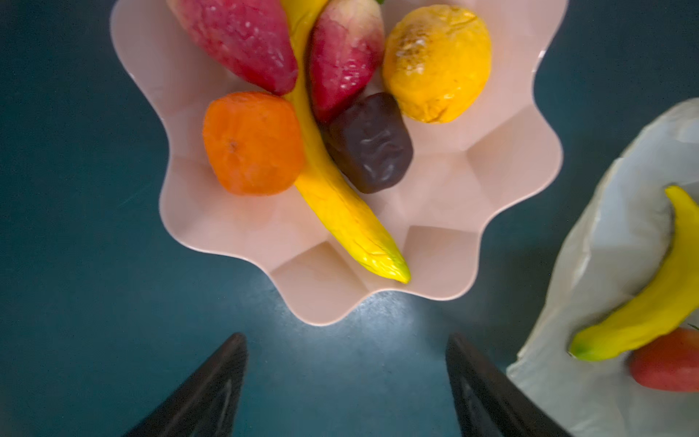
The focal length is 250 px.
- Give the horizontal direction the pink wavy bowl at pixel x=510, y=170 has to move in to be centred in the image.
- Left
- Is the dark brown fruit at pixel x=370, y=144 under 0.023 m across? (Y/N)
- N
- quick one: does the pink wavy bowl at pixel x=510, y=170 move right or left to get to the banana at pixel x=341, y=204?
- Left
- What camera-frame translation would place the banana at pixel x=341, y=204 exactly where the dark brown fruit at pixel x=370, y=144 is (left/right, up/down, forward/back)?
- Right by 0.018 m; up by 0.034 m; back by 0.014 m
